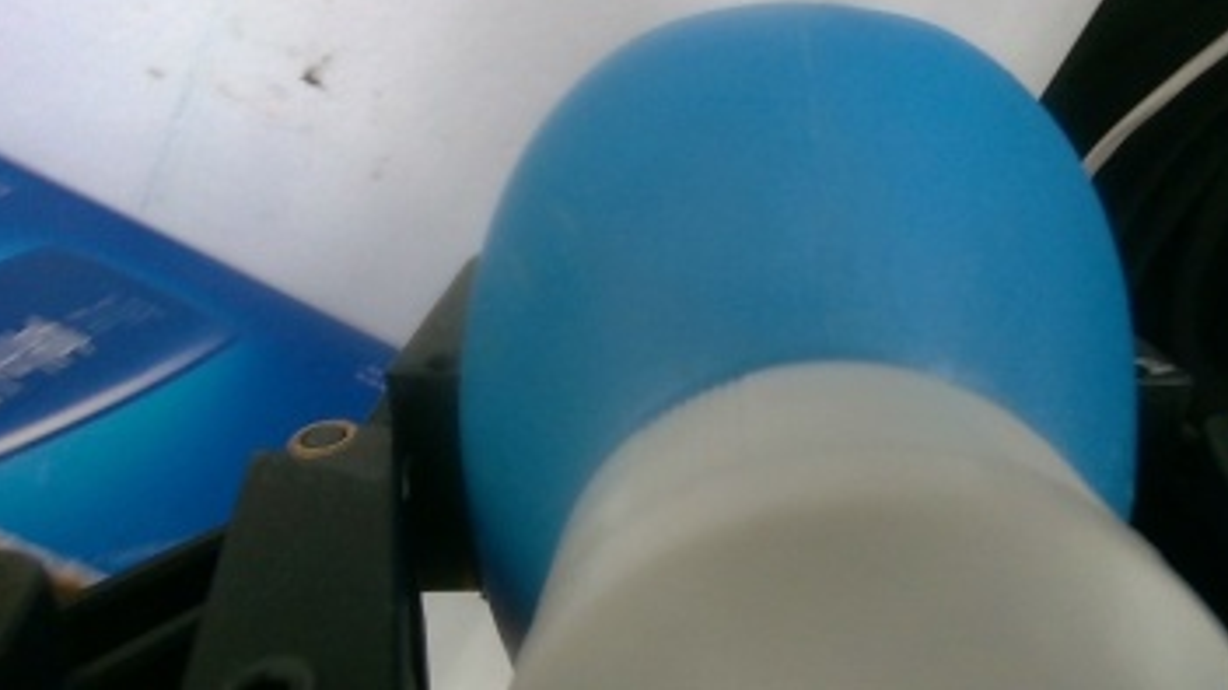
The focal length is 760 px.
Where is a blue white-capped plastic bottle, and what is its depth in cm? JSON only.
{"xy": [799, 418], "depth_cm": 6.5}
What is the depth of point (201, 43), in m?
0.28
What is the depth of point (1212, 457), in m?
0.08
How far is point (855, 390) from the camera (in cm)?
6.8
